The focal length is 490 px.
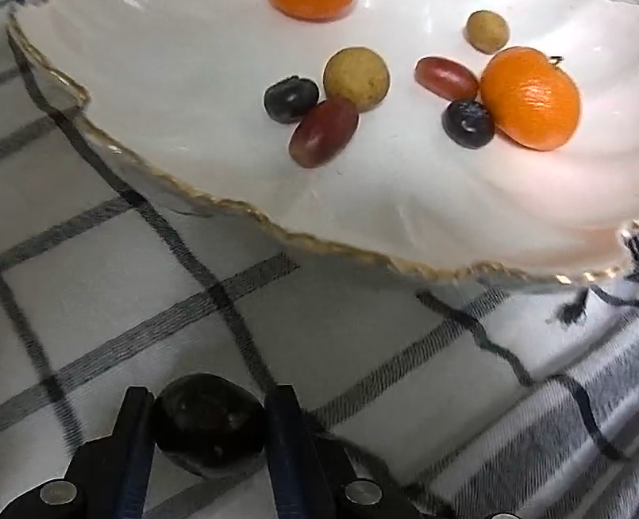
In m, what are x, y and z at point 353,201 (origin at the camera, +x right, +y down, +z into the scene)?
(0.013, -0.021, 0.175)

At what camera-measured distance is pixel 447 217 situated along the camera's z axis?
17.5cm

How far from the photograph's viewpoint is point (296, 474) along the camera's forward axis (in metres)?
0.09

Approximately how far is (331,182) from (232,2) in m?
0.12

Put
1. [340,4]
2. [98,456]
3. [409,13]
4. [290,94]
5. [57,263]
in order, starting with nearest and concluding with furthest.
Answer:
1. [98,456]
2. [57,263]
3. [290,94]
4. [340,4]
5. [409,13]

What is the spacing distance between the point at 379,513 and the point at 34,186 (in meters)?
0.17

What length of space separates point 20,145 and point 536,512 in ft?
0.79

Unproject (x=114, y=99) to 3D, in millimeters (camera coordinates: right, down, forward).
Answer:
(-63, -52, 139)

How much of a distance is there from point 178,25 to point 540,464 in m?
0.23

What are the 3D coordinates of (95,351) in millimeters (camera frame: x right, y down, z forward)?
(-70, 30, 142)

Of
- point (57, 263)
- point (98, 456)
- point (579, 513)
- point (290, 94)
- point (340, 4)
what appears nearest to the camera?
point (98, 456)

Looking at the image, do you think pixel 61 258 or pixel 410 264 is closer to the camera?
pixel 410 264

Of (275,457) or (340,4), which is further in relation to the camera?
(340,4)

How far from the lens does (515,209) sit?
0.18m

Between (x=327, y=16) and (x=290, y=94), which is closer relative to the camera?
(x=290, y=94)

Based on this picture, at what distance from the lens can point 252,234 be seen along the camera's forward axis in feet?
0.56

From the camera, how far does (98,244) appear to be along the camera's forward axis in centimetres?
15.9

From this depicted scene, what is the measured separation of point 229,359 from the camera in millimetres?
148

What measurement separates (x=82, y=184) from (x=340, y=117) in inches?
3.93

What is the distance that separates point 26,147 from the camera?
0.17 m

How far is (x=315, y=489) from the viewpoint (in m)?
0.08

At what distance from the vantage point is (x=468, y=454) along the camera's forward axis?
0.14 metres

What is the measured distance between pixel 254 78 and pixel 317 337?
0.11 metres
